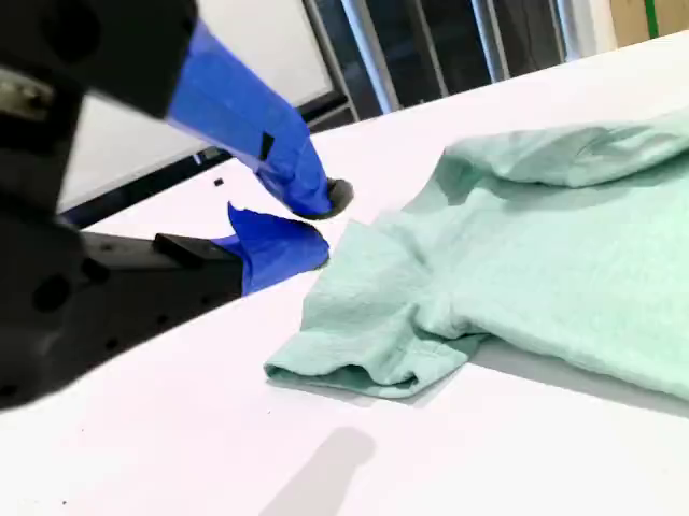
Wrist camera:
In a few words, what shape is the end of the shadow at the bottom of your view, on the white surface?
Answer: Rounded, like a fingertip
Would you say pixel (468, 435) or pixel (666, 228) is farther from the camera? Return JSON.
Answer: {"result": "pixel (666, 228)"}
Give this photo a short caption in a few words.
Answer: Robot gripper reaching towards fabric
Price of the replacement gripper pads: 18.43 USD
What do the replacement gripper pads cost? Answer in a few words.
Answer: 18.43 USD
Can you estimate how far pixel (666, 228) is from the spot at (370, 344)? Report lengths in inches. Return JSON.
Answer: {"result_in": 5.2}
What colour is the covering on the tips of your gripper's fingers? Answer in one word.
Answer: Blue
Tell me the distance from the camera to the spot at (370, 344). Report lengths in inches. Return JSON.
Answer: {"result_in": 8.0}
